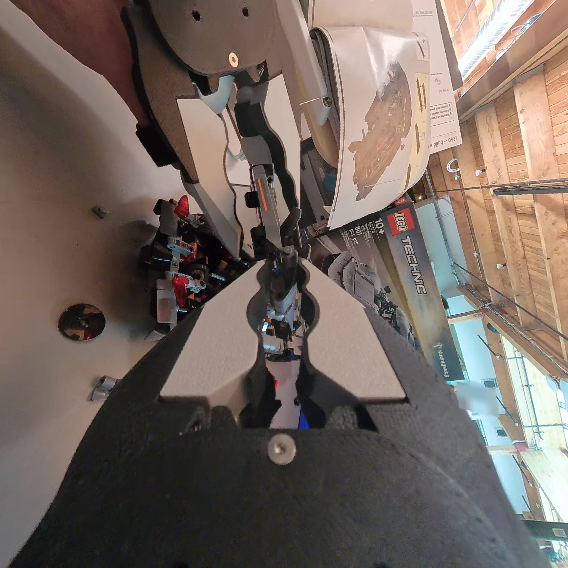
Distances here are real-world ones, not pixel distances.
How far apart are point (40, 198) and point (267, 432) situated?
20.2cm

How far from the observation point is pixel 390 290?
48.6 centimetres

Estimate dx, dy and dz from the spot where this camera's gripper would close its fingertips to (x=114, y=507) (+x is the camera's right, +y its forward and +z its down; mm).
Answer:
(-30, -111, 54)

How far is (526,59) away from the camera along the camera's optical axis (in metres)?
2.474

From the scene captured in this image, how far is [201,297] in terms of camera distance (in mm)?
184

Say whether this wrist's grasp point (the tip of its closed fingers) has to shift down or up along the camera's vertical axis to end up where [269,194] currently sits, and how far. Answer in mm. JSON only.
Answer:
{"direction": "up", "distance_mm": 41}

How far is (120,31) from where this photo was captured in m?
0.118

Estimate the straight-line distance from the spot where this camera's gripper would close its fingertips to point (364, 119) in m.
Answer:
0.263

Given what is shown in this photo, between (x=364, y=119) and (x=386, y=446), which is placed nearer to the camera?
(x=386, y=446)

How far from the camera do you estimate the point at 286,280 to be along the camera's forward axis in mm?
131

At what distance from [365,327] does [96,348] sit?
6.67 inches

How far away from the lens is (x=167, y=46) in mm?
111

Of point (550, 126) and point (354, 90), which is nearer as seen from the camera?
point (354, 90)

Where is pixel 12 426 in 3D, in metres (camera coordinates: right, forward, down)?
(-0.131, 0.115, 0.069)

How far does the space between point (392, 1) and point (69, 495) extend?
0.522 m

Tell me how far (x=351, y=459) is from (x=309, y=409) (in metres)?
0.340

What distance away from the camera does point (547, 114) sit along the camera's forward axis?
3172mm

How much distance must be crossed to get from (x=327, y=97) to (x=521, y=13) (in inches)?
146.39

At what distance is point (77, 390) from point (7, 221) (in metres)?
0.104

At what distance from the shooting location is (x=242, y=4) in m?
0.126

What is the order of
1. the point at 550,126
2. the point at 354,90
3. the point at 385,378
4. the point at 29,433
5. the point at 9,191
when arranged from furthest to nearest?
1. the point at 550,126
2. the point at 354,90
3. the point at 9,191
4. the point at 29,433
5. the point at 385,378

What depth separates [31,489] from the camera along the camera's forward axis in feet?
0.376

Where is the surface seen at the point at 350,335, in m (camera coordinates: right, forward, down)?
(0.023, 0.082, 0.018)

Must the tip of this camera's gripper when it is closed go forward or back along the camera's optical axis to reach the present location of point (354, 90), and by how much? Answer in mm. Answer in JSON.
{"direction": "forward", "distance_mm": 130}

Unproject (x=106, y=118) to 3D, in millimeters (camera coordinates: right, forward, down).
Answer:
(-159, 213, -148)

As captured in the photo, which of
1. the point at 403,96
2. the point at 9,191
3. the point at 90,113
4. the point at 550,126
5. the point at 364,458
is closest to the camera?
the point at 364,458

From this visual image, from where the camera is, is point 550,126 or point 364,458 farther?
point 550,126
